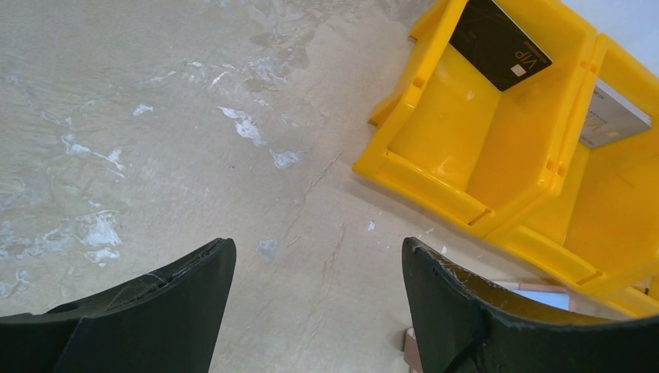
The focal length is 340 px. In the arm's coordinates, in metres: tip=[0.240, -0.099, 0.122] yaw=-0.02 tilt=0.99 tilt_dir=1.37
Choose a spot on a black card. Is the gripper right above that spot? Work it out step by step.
Black card: at (490, 40)
Where the gripper would land: (283, 241)
Gap right in the image: about 0.166 m
Gap up in the image: about 0.169 m
Image right, in the arm's axes = (cos(yaw), sin(yaw)) = (cos(-0.02), sin(-0.02)) = (1.000, -0.020)
Image up, in the arm's axes = (-sin(yaw), cos(yaw)) = (0.020, 1.000)
Move = gap right * image right + gap up * image up = 0.166 * (1.000, -0.020) + 0.169 * (0.020, 1.000) = (0.169, 0.166) m
New position = tip + move = (0.240, -0.099) + (0.169, 0.166) = (0.409, 0.067) m
Distance to move = sqrt(0.169^2 + 0.166^2) = 0.237 m
Lined up (within 0.02 m)? 0.237 >= 0.02, so no
